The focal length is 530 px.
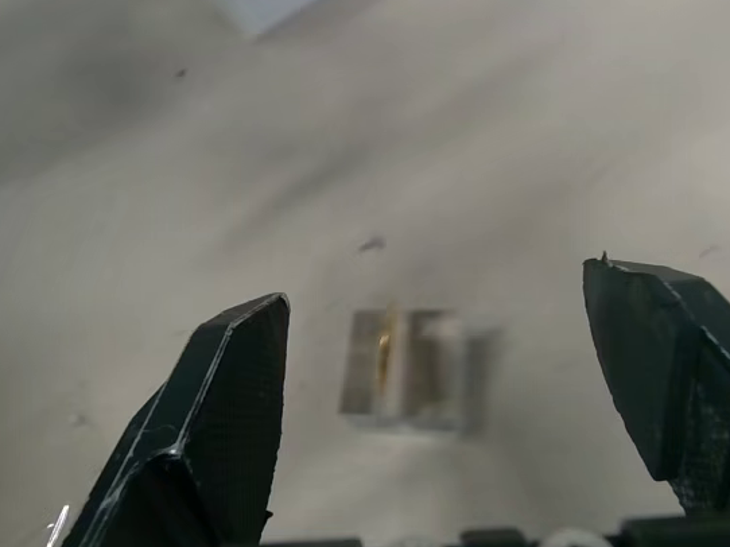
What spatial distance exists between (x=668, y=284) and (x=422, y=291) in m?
0.098

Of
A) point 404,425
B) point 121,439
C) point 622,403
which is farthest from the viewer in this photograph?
point 404,425

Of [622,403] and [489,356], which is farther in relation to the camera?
[489,356]

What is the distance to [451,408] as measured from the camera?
0.474ft

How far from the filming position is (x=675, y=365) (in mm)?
68

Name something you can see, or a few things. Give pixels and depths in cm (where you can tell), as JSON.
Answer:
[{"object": "gold coin", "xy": [387, 344], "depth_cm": 16.1}, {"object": "clear block", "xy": [414, 372]}]

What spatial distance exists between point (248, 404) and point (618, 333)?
60mm

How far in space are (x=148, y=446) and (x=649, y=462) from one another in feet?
0.222

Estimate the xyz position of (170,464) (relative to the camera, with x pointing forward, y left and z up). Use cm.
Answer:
(6.1, 2.2, -2.2)

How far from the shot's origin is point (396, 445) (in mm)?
142

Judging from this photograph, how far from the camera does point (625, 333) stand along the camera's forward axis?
0.082 m

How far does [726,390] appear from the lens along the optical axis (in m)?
0.061

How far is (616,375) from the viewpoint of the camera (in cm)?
8.6

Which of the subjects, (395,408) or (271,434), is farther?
(395,408)

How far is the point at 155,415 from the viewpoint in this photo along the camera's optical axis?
65 millimetres

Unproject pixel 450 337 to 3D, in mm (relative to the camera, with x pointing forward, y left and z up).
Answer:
(157, -26, -19)

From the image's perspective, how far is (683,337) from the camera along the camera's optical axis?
67mm

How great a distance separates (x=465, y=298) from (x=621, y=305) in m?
0.079
